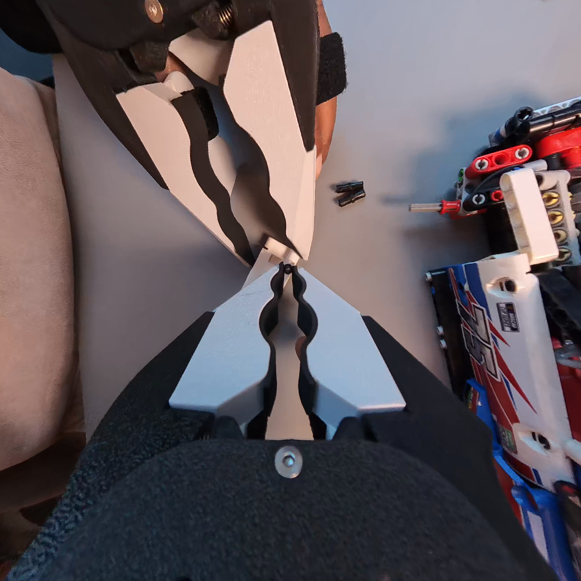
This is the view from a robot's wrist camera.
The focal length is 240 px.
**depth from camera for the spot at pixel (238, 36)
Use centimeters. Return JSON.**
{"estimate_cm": 8.3}

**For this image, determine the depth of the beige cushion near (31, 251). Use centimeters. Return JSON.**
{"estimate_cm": 17.1}

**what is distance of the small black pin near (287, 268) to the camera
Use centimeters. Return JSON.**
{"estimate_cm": 13.5}

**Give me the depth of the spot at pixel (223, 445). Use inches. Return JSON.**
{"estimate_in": 2.0}

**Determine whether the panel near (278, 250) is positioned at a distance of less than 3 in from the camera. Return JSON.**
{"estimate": false}

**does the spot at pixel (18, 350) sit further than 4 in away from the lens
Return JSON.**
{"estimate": true}

